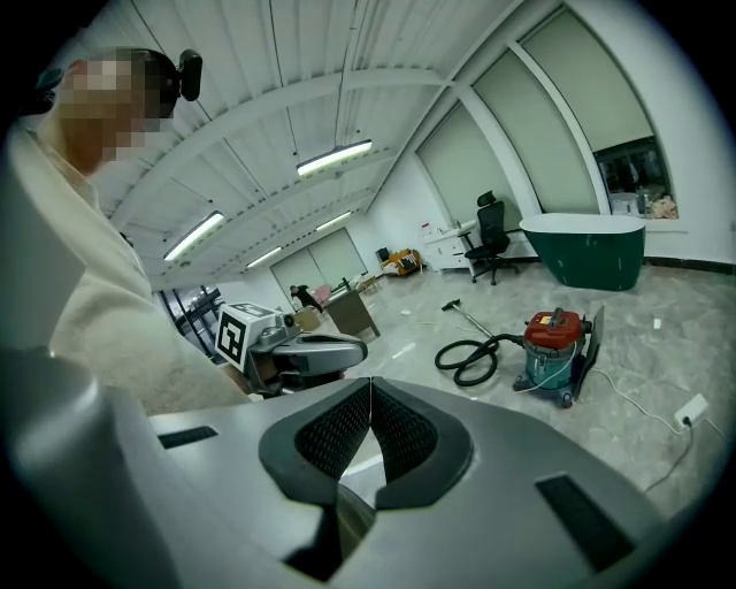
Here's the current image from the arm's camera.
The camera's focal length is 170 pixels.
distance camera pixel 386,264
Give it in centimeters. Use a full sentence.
The estimated depth of pixel 386,264 from the camera is 563.6 centimeters.

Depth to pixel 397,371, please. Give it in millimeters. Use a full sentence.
Pixel 397,371 has a depth from the camera of 1542 millimeters.

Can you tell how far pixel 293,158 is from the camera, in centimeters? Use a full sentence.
The distance from the camera to pixel 293,158 is 206.3 centimeters.

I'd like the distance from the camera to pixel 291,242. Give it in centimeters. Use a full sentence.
Pixel 291,242 lies at roughly 517.6 centimeters from the camera.

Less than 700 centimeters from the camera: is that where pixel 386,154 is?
yes

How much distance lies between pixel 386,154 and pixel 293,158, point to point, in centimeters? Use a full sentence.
The straight-line distance between pixel 386,154 and pixel 293,158 is 197.7 centimeters.

